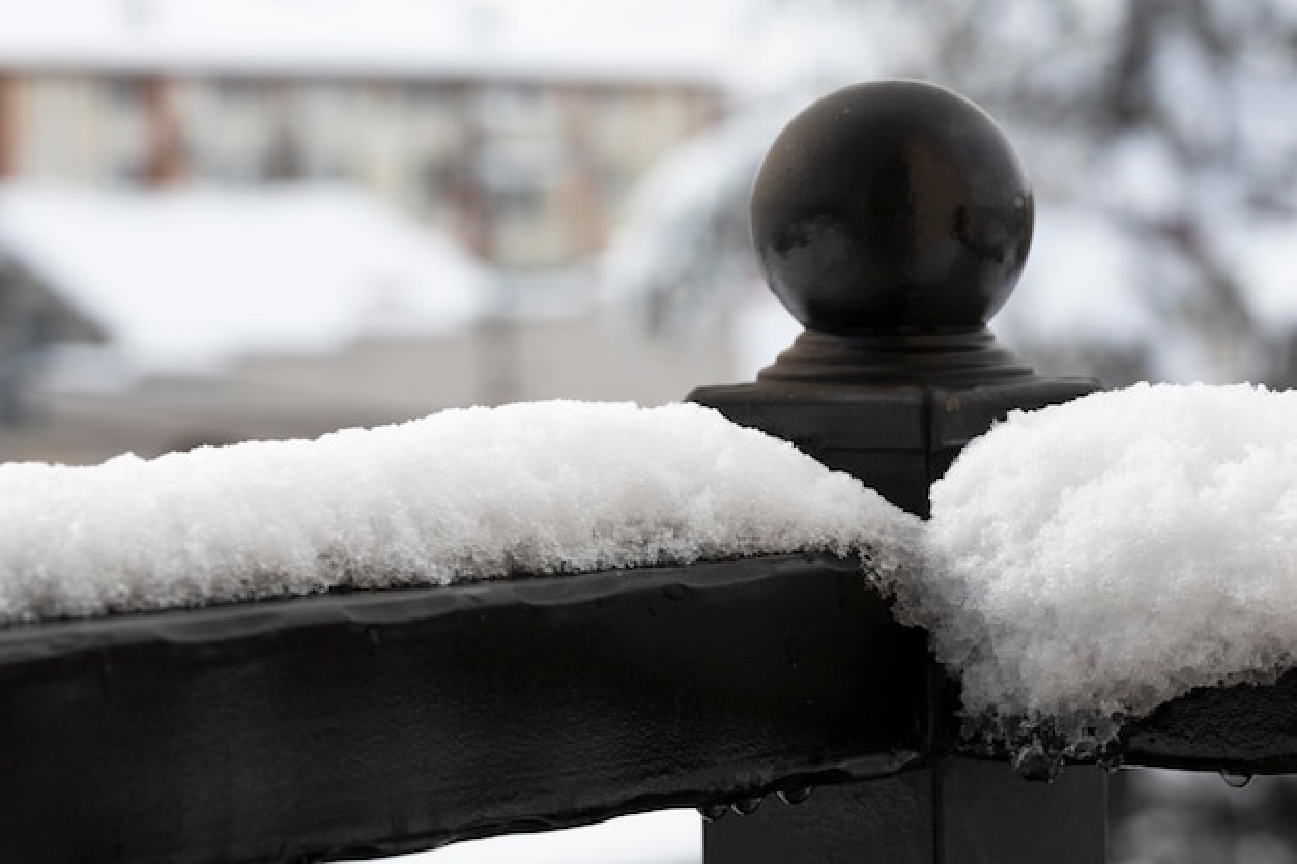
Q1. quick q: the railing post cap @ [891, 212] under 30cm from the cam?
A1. nope

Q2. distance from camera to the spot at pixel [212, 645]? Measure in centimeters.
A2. 36.5

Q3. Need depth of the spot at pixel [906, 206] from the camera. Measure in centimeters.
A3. 47.7

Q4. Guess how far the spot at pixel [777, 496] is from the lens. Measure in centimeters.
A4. 43.0

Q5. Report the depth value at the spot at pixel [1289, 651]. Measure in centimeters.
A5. 40.5

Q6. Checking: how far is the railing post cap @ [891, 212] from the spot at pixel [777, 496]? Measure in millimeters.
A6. 74

